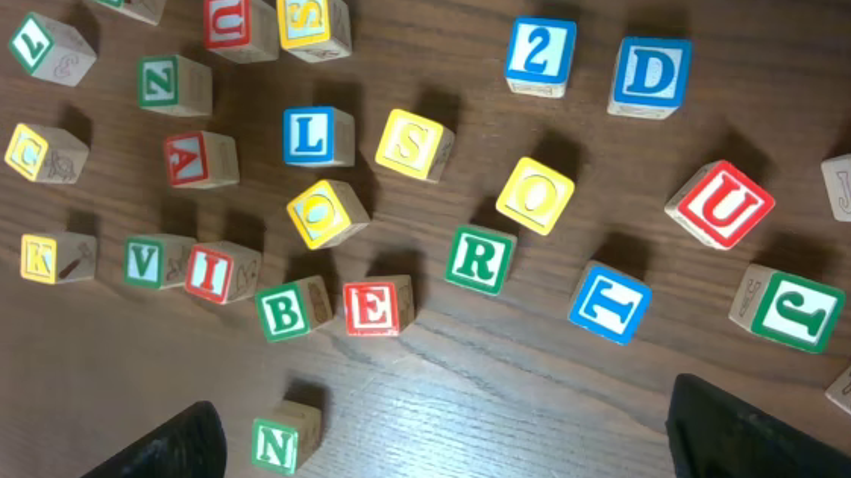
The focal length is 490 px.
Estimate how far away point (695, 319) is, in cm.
25.4
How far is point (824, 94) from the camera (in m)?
0.232
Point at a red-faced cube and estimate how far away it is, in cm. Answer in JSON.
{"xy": [722, 204], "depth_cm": 22.0}
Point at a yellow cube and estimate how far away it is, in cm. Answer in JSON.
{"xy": [419, 140], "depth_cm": 25.4}
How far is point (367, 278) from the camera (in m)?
0.285
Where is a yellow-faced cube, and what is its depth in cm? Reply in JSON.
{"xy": [536, 193], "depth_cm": 24.1}
